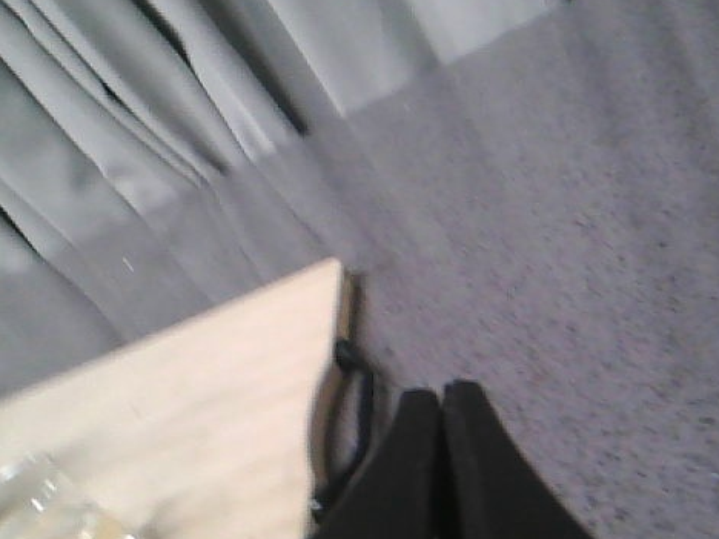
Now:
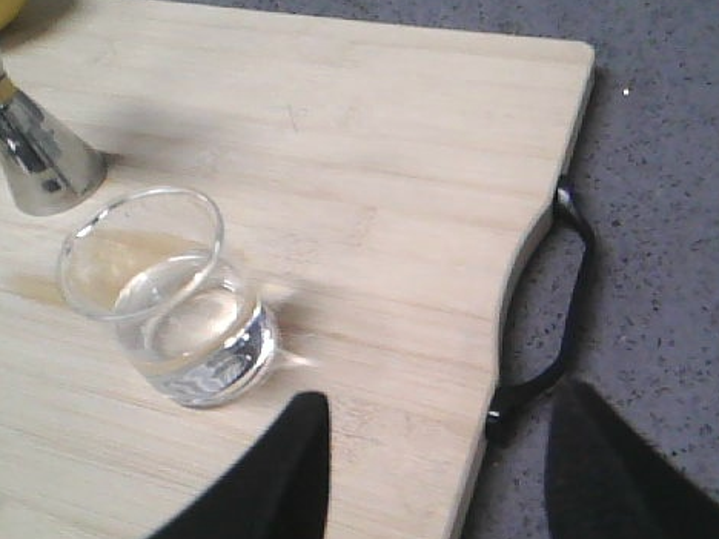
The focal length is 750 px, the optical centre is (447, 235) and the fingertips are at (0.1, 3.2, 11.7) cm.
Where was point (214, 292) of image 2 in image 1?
[77, 538]
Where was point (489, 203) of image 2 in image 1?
[287, 382]
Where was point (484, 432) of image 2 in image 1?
[311, 515]
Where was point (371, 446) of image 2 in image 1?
out of view
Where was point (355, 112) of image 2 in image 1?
[183, 382]
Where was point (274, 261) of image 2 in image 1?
[137, 502]
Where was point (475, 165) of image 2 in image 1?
[274, 364]
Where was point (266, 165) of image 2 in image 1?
[122, 448]
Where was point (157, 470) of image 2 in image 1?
out of view
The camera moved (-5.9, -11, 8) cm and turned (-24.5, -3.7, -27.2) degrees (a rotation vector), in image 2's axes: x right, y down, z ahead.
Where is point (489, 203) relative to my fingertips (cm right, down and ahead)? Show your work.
Match in image 1: (287, 382)
Lens distortion: small
Without the rotation = (287, 382) rotated by (24.5, 3.7, 27.2) degrees = (359, -12)
Parallax in y = -12 - 203 = -215 px
Pixels from centre = -12 - 235 = -247 px
Depth = (focal length · move down - pixels from centre · move ahead) / parallax = (750 · (-11) - (-247) · 8) / (-215) = (-8250 - (-1976)) / (-215) = -6274 / (-215) = 29.2 cm
Right of the camera = (x - centre x) · depth / focal length = (489 - 447) · 29.2 / 750 = 1.6 cm
Down from the camera = (y - centre y) · depth / focal length = (203 - 235) · 29.2 / 750 = -1.2 cm
From the fingertips = (right, down, depth) - fingertips = (1.6, -1.2, 29.2) - (0.1, 3.2, 11.7) = (1.5, -4.4, 17.5) cm
If I closed now, would that point be between the fingertips? no
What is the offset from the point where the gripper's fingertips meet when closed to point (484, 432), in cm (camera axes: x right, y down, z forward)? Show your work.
Match in image 1: (311, 515)
Lens distortion: small
Without the rotation = (311, 515) rotated by (24.5, 3.7, 27.2) degrees = (331, 117)
Parallax in y = 117 - 432 = -315 px
Pixels from centre = 117 - 235 = -118 px
Depth = (focal length · move down - pixels from centre · move ahead) / parallax = (750 · (-11) - (-118) · 8) / (-315) = (-8250 - (-944)) / (-315) = -7306 / (-315) = 23.2 cm
Right of the camera = (x - centre x) · depth / focal length = (484 - 447) · 23.2 / 750 = 1.1 cm
Down from the camera = (y - centre y) · depth / focal length = (432 - 235) · 23.2 / 750 = 6.1 cm
From the fingertips = (right, down, depth) - fingertips = (1.1, 6.1, 23.2) - (0.1, 3.2, 11.7) = (1.0, 2.9, 11.5) cm
If I closed now, would that point be between the fingertips? no
